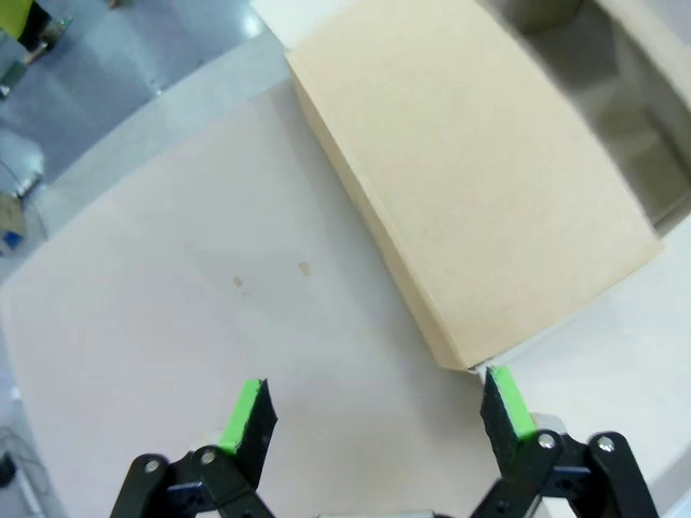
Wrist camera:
Let me know the depth of the spot at [471, 19]. I need it in inches. Roughly is fine.
=> 8
Guess how far the spot at [608, 249] is from the lens. I need it in inches. Roughly is fine.
=> 6
closer to camera: the spot at [211, 35] or the spot at [629, 66]?
=> spot at [629, 66]
